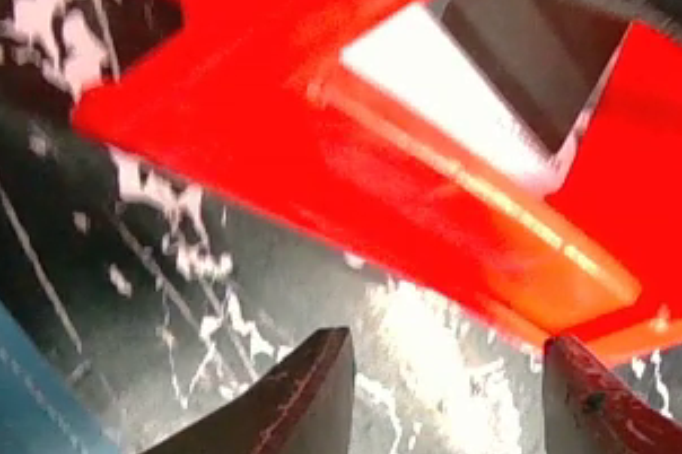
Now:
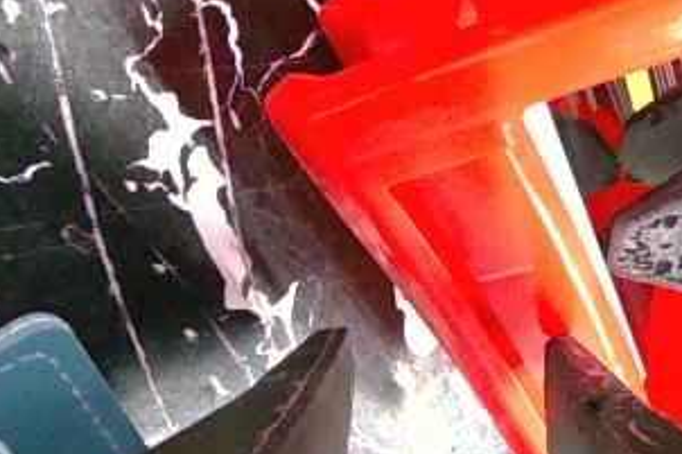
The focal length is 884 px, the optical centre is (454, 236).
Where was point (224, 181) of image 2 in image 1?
[108, 56]
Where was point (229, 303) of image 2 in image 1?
[124, 192]
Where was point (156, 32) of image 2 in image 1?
out of view
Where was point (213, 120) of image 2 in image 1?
out of view
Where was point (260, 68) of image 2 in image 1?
out of view
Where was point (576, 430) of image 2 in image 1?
on the gripper
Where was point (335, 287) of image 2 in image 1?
hidden
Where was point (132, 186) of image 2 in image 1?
out of view
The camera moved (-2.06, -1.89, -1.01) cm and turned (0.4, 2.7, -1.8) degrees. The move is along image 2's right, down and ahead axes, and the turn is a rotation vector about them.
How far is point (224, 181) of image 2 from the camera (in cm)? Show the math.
Match in image 1: (108, 56)
Lens distortion: small
Corrected for the turn = (108, 56) rotated by (-0.4, -2.7, 1.8) degrees = (65, 47)
Parallax in x = 65 - 224 = -159 px
Pixels from centre = 65 - 454 = -389 px
Depth = (focal length * move right - pixels from centre * move ahead) / parallax = (884 * (-2.06) - (-389) * (-1.01)) / (-159) = (-1821.04 - 392.89) / (-159) = -2213.93 / (-159) = 13.9 cm
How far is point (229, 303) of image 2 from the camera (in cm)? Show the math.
Match in image 1: (124, 192)
Lens distortion: small
Corrected for the turn = (124, 192) rotated by (-0.4, -2.7, 1.8) degrees = (77, 186)
Parallax in x = 77 - 229 = -152 px
Pixels from centre = 77 - 454 = -377 px
Depth = (focal length * move right - pixels from centre * move ahead) / parallax = (884 * (-2.06) - (-377) * (-1.01)) / (-152) = (-1821.04 - 380.77) / (-152) = -2201.81 / (-152) = 14.5 cm
